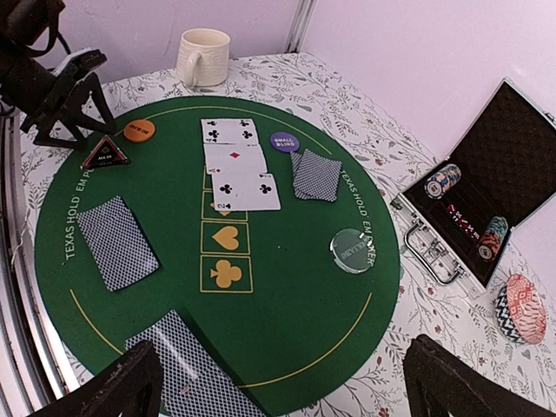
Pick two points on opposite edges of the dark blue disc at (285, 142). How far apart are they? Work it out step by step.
Real span: about 4.6 cm
Edges: (271, 142), (299, 142)
Span in the image = 299 - 271 = 28 px
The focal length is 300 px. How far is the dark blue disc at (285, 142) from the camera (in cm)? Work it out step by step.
Distance from the camera = focal length * real span / span in the image = 300 * 4.6 / 28 = 49.3 cm
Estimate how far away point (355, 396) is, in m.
0.259
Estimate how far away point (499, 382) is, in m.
0.294
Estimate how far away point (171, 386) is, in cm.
21.1
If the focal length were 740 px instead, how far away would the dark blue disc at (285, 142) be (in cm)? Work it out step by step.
Distance from the camera = focal length * real span / span in the image = 740 * 4.6 / 28 = 121.6 cm
